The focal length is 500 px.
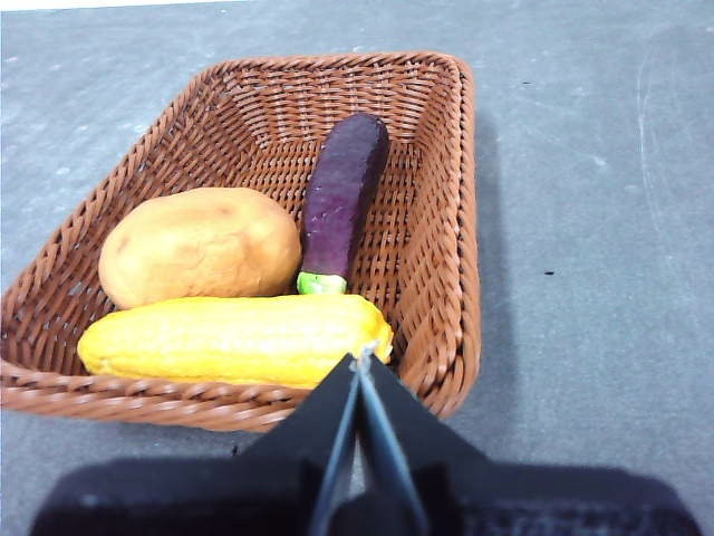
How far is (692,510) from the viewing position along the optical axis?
0.189m

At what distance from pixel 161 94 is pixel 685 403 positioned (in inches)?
19.51

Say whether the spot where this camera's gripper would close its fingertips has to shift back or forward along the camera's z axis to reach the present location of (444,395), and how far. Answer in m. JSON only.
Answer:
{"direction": "forward", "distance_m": 0.026}

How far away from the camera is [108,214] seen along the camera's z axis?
0.849 ft

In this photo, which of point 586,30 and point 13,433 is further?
point 586,30

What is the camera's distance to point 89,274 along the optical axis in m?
0.242

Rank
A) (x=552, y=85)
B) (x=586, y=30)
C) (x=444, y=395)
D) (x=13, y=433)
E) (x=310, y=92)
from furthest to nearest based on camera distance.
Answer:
(x=586, y=30), (x=552, y=85), (x=310, y=92), (x=13, y=433), (x=444, y=395)

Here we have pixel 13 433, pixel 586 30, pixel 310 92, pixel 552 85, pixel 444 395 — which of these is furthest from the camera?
pixel 586 30

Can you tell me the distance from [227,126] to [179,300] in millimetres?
190

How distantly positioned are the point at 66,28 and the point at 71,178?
0.414 metres

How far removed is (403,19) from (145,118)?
320 millimetres

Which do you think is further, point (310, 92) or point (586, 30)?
point (586, 30)

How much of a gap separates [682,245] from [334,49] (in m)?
0.406

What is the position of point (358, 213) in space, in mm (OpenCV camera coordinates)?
(-4, -29, 276)

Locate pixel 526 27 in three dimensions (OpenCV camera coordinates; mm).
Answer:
(171, -256, 542)

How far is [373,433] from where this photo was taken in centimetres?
10.5

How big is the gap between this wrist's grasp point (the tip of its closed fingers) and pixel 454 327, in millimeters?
54

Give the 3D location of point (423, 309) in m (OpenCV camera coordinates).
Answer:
(0.024, 0.019, 0.214)

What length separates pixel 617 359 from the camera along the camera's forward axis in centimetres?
23.8

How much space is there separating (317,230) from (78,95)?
1.299ft

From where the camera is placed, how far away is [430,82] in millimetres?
347

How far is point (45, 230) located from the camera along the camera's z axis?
1.145ft

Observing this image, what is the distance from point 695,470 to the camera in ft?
0.653

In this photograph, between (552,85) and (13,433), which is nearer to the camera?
(13,433)

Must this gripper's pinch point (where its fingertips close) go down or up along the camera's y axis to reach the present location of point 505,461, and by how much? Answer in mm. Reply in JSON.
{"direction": "down", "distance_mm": 55}

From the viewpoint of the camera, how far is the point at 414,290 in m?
0.239

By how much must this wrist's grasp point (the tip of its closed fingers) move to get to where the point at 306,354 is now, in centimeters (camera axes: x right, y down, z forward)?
(-2.3, 0.8, 6.1)
